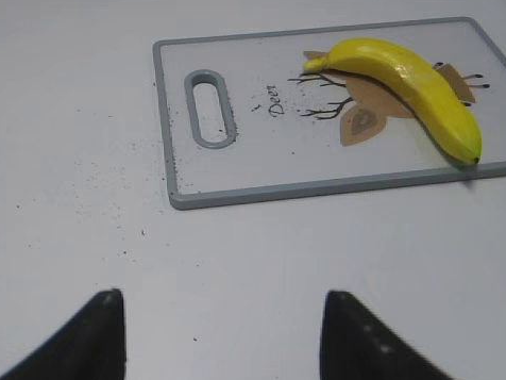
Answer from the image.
How far does the board at 296,179 sit to either side of the jaws?
(A) 2.6 in left
(B) 2.6 in right
B
how far do the fingers have to go forward to get to the board at 296,179
(A) 8.2 in
(B) 5.5 in
(C) 3.7 in
(D) 12.4 in
D
